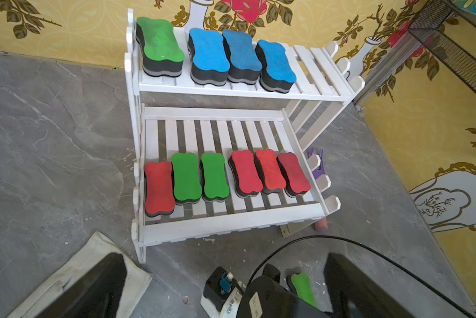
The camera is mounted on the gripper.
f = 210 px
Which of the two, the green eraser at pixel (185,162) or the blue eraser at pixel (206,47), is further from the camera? In terms of distance to the camera, between the green eraser at pixel (185,162) and the blue eraser at pixel (206,47) the larger belongs to the green eraser.
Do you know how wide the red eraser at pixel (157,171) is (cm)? The real width of the red eraser at pixel (157,171) is roughly 3.4 cm.
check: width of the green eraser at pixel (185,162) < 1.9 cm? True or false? False.
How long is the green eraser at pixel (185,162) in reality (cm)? The true length of the green eraser at pixel (185,162), not its pixel size, is 6.9 cm.
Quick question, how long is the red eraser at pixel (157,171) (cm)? Along its longest axis, the red eraser at pixel (157,171) measures 6.8 cm.
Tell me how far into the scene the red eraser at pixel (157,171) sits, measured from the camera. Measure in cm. From the viewpoint of this photo, the red eraser at pixel (157,171) is 29.7 cm away.
